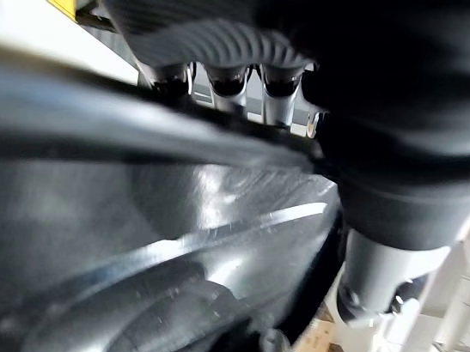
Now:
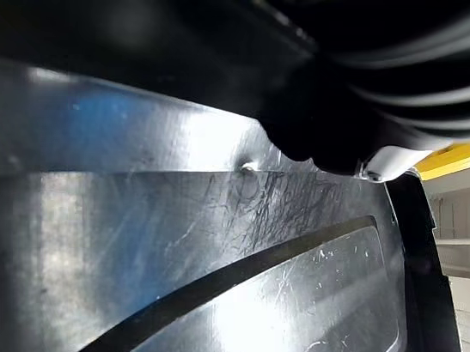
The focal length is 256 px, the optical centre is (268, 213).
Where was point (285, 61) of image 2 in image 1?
moved
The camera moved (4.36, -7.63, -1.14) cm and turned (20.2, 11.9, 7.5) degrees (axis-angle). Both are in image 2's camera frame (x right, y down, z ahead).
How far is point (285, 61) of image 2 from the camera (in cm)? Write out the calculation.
In image 1: it moved, so can't triangulate
Depth by eye ≈ 7.8 cm
